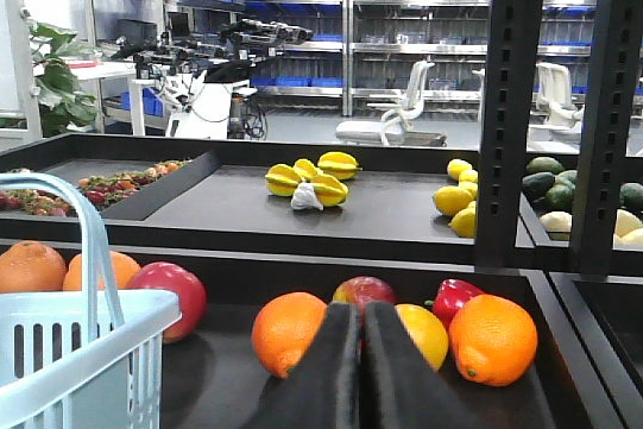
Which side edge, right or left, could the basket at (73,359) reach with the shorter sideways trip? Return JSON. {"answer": "left"}
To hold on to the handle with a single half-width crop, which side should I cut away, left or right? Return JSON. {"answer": "right"}
